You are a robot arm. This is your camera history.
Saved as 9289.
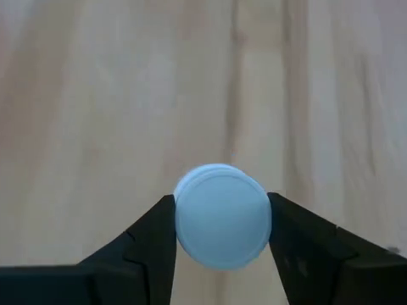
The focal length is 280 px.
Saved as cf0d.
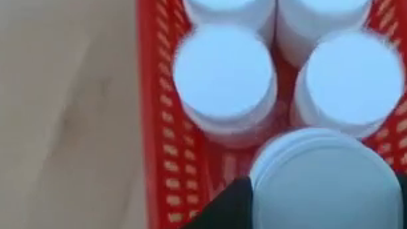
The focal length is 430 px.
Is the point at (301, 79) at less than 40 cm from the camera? yes
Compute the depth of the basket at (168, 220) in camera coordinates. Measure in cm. 17.1
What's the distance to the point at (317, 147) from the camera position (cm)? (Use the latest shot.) 9.6
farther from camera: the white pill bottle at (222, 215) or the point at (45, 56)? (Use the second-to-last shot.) point at (45, 56)
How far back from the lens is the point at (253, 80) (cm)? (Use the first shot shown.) 23.6
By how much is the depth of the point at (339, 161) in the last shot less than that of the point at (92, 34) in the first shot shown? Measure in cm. 14.5
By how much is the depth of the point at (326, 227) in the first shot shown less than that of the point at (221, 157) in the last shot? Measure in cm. 13.8
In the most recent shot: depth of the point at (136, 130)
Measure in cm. 23.3
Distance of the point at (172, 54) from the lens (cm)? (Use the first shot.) 23.9
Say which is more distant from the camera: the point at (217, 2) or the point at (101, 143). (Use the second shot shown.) point at (101, 143)
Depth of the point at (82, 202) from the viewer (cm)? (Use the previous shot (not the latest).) 19.5
